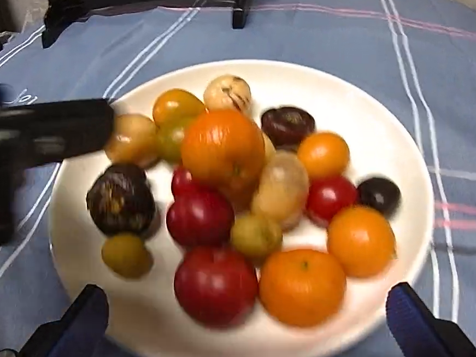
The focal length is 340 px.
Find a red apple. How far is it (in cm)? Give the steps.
Location: (215, 282)
Edge pixels: (174, 287), (258, 287)
Apparent size = 258 - 174 = 84 px
Physical size ≈ 4.1 cm
Depth = focal length · physical size / apparent size = 340 · 4.1 / 84 = 16.6 cm
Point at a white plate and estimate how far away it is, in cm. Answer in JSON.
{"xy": [148, 321], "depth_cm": 16.7}
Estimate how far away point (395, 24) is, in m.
0.384
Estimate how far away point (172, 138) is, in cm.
22.6
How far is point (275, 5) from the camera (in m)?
0.454
